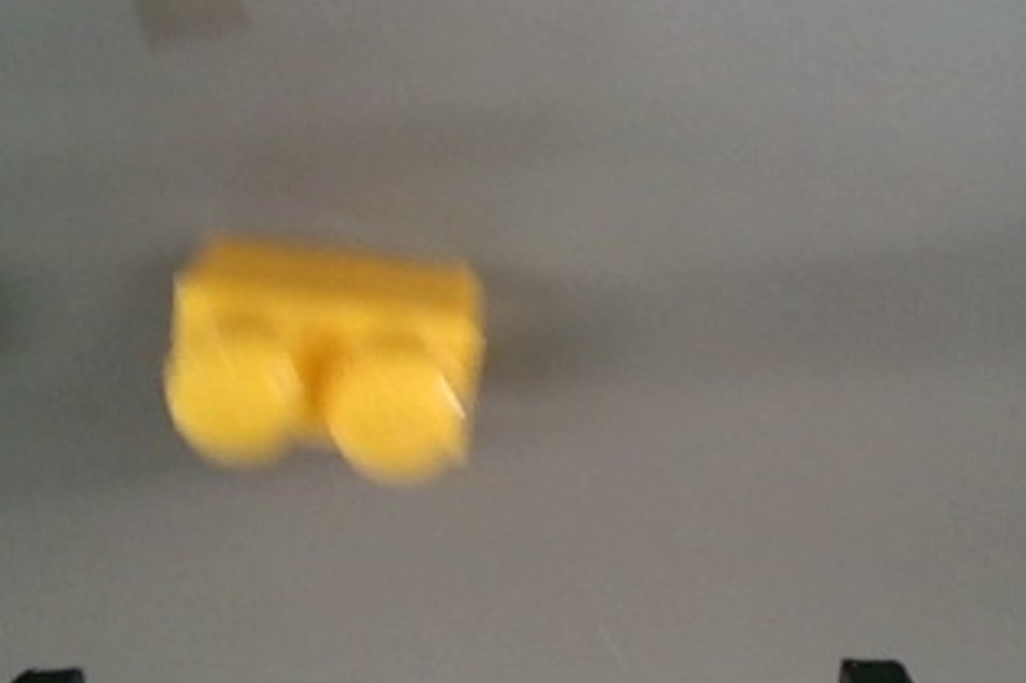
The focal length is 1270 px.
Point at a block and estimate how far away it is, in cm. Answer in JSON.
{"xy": [347, 351], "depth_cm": 26.8}
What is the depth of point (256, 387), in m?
0.264
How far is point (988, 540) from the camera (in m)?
0.340
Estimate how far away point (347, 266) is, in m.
0.299
